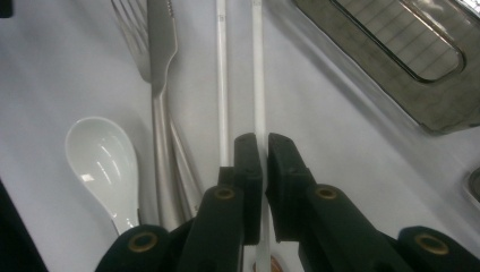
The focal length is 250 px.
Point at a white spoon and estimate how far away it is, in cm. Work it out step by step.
Position in the image: (99, 147)
Edges: (85, 184), (136, 157)
Size in pixels = sqrt((136 - 85)^2 + (184 - 157)^2) = 58 px
Real size: about 3.8 cm
Depth = focal length * real size / size in pixels = 250 * 3.8 / 58 = 16.4 cm
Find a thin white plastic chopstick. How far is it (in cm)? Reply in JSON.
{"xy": [221, 65], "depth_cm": 18.3}
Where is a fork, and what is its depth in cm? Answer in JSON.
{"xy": [135, 14], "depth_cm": 19.7}
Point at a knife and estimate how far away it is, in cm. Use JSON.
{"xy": [162, 34], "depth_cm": 17.2}
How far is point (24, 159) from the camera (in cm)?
18.1
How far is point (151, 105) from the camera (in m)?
0.18
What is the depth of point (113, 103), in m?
0.18
